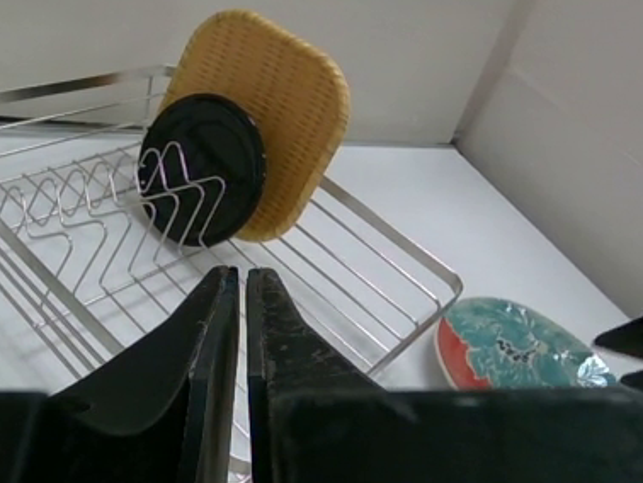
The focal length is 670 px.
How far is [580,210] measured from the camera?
0.997m

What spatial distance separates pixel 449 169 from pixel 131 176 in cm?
52.5

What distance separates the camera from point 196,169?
0.632m

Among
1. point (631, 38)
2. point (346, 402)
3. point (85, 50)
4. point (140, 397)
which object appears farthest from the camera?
point (631, 38)

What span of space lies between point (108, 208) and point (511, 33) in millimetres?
712

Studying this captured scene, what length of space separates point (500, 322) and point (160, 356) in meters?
0.692

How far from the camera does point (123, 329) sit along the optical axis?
0.595 meters

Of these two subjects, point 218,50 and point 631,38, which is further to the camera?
point 631,38

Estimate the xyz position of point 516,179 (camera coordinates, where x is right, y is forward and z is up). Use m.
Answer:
(0.308, 1.082, 0.100)

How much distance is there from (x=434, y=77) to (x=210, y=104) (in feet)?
1.712

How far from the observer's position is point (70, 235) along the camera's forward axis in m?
0.625

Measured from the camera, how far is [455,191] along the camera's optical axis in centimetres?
99.6

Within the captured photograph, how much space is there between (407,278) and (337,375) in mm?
694

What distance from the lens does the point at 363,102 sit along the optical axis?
3.289ft

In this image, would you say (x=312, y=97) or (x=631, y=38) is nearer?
(x=312, y=97)

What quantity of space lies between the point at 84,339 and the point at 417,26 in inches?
26.24

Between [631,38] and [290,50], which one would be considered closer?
[290,50]

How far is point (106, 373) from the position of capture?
0.086 meters

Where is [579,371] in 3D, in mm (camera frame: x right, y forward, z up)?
(270, 729, -136)

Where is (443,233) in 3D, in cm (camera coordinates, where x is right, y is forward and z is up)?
(15.8, 88.9, 1.1)

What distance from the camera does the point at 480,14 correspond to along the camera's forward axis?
1.008m

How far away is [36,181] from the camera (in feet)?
2.185

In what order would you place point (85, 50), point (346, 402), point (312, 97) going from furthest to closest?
point (85, 50) > point (312, 97) > point (346, 402)
